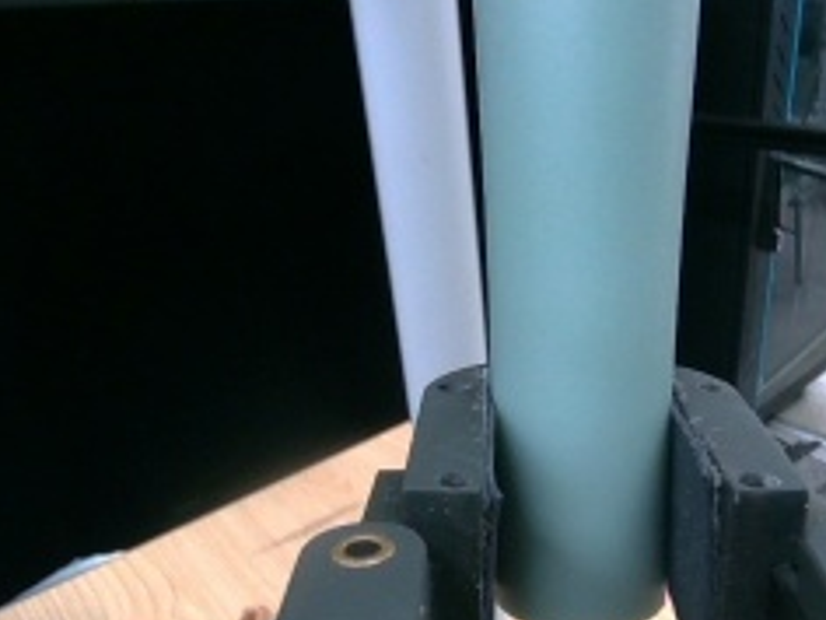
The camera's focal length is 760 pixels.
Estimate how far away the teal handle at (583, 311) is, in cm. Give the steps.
Physical span ≈ 2.2 cm
Endpoints: (488, 311), (677, 311)
Apparent span = 677 - 488 = 189 px
Depth = focal length · physical span / apparent span = 760 · 2.2 / 189 = 8.8 cm
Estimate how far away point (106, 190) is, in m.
1.047
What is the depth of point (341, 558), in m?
0.069
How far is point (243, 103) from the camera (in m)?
1.128
